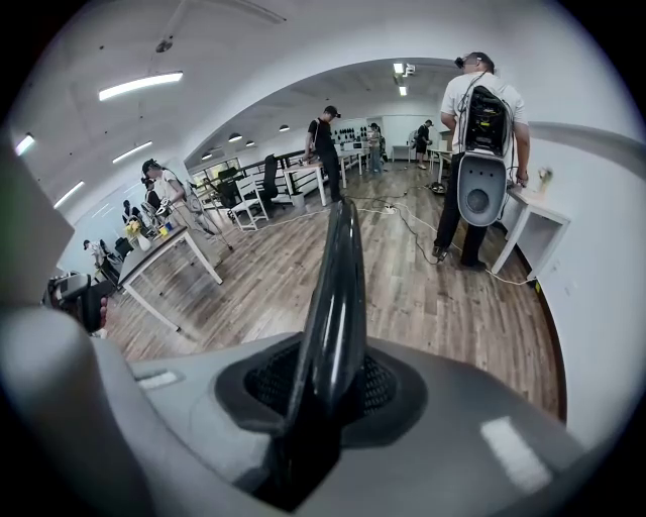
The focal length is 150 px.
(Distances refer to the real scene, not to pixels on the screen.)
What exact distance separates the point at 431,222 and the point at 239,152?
6325 mm

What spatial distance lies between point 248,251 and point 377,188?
2.989 metres

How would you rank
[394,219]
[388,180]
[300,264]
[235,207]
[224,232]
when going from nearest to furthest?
[300,264], [394,219], [235,207], [224,232], [388,180]

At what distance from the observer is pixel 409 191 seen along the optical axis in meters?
2.880

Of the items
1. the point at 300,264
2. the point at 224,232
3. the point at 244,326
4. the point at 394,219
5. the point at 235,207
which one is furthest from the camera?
the point at 224,232

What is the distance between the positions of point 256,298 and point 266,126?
564.1 centimetres

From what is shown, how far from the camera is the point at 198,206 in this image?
55.09 inches

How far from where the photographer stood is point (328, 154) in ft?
7.552

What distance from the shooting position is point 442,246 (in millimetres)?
1287

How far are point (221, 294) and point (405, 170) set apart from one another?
19.993 ft

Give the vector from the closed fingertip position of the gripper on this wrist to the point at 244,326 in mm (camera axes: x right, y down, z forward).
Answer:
(-671, 526, 1028)

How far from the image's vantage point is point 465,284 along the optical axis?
106.5cm

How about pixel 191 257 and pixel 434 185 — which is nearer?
pixel 191 257

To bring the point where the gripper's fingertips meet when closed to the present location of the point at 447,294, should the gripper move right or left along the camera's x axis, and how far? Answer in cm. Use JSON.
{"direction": "right", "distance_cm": 101.6}

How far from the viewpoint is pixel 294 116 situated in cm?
388.8

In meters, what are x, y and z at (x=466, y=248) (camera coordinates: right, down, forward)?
(1.330, -0.084, 1.130)

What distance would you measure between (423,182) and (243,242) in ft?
14.175

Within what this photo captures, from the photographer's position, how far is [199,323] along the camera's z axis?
1196 millimetres

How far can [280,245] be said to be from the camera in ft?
6.517

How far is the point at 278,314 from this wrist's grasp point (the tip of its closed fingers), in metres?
1.223

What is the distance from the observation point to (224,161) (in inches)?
181.13

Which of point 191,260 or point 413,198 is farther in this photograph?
point 413,198

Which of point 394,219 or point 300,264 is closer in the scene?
point 300,264

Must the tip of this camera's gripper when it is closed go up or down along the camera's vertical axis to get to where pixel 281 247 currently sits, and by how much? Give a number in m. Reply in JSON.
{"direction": "up", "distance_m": 0.183}

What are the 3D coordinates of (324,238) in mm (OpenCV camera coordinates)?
(-11, -244, 1936)

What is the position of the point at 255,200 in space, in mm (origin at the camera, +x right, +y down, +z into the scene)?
(-1230, -1018, 2474)

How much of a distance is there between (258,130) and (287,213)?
4.051 m
